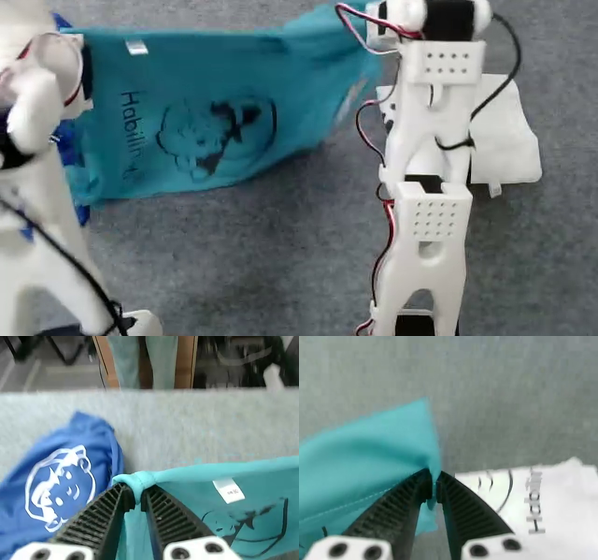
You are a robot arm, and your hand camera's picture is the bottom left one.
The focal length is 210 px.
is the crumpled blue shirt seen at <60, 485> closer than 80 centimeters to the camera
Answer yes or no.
Yes
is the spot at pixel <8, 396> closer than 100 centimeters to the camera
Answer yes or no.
Yes
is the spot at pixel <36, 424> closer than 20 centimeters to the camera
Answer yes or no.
No
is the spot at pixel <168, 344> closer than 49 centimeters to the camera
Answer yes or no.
No
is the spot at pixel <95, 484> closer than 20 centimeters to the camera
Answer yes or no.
No
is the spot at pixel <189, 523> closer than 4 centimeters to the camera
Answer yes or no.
No
